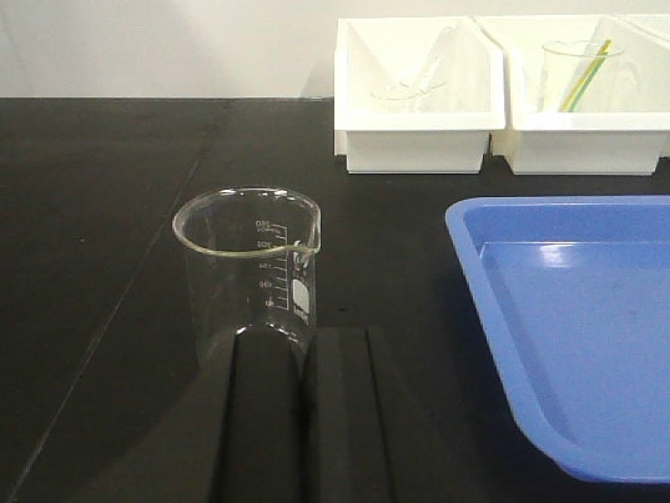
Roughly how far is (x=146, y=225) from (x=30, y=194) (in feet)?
0.47

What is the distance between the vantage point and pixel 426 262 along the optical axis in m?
0.47

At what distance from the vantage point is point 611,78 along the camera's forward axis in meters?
0.62

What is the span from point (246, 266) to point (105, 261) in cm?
21.4

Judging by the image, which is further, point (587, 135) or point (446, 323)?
point (587, 135)

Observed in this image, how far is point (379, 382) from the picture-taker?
3.75 inches

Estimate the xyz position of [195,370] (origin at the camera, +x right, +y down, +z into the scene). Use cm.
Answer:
(-8.3, 7.0, 36.6)

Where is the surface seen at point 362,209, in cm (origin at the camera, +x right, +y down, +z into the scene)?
(2.4, -3.8, 54.3)

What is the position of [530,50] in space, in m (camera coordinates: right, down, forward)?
(0.230, -0.237, 0.731)

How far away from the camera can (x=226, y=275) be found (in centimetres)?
30.5

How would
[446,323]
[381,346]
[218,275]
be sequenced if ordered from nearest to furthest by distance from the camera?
1. [381,346]
2. [218,275]
3. [446,323]

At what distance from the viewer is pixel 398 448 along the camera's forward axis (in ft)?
0.27

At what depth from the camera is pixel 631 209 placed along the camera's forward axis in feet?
1.56

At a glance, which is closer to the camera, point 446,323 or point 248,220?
point 248,220

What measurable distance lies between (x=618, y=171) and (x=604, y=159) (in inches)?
0.85

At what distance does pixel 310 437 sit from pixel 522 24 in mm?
734

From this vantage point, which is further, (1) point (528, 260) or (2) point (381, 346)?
(1) point (528, 260)

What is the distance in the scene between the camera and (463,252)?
41.8cm

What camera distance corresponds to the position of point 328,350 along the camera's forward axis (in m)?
0.10

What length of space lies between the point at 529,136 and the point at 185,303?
1.141 feet

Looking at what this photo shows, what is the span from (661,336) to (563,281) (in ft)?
0.23

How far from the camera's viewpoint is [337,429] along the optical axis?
0.276 ft

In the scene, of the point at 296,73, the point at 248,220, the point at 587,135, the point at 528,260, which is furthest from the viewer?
the point at 296,73
